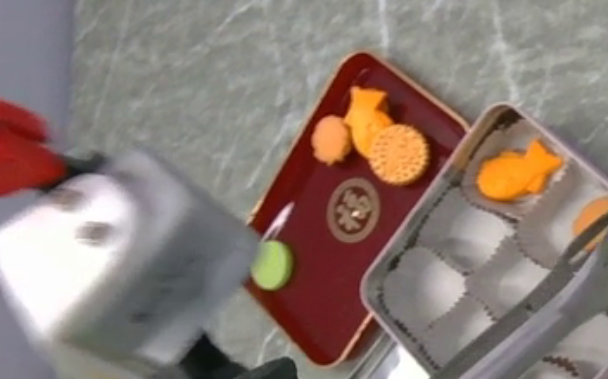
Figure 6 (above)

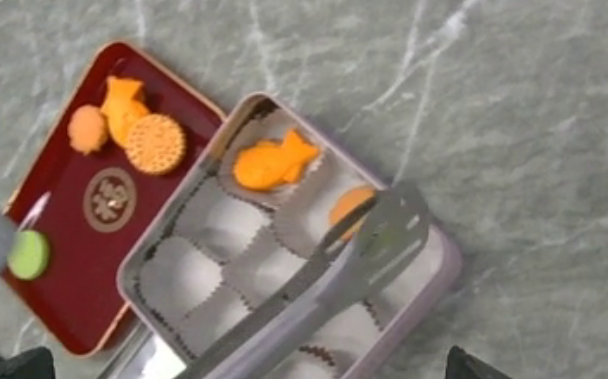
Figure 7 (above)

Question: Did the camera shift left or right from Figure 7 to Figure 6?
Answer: left

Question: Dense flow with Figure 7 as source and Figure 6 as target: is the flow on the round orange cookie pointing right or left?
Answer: right

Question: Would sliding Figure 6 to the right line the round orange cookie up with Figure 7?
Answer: no

